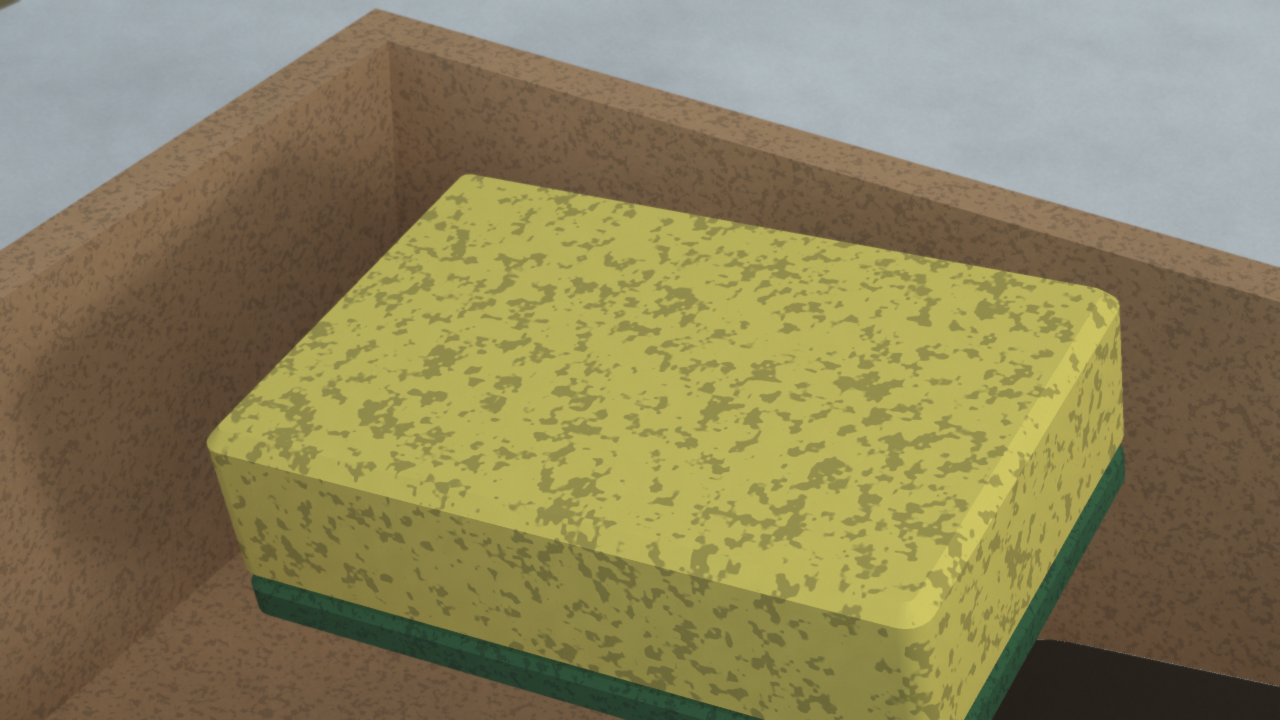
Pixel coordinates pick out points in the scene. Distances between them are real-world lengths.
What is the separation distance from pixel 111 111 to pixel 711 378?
0.27 m

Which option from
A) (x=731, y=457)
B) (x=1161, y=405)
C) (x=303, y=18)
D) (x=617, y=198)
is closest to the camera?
(x=731, y=457)

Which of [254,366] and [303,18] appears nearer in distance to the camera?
[254,366]

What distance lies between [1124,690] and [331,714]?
12.4 cm

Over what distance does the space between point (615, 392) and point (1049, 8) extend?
30.9 cm

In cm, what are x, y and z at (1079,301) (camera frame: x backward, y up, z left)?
(-29.7, 0.7, -5.3)

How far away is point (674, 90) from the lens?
0.54 meters

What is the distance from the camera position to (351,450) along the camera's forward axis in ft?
0.96

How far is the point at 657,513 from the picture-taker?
10.90 inches

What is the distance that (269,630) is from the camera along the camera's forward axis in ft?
1.26

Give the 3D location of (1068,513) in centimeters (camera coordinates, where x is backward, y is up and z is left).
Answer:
(-29.6, -1.8, -5.2)

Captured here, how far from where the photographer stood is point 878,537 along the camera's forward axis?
0.880 feet

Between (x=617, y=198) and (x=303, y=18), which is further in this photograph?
(x=303, y=18)

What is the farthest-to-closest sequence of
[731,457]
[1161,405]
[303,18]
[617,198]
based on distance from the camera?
[303,18]
[617,198]
[1161,405]
[731,457]

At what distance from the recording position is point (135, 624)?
37.9cm

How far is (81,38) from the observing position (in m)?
0.56

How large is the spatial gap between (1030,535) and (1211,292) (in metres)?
0.07

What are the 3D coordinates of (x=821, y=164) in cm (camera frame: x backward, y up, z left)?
(-36.1, 2.9, -2.7)

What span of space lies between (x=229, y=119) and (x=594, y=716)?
4.14 inches

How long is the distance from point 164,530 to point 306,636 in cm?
2.7

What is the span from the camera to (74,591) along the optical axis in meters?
0.36

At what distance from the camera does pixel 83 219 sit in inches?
13.59

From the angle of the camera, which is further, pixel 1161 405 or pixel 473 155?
pixel 473 155
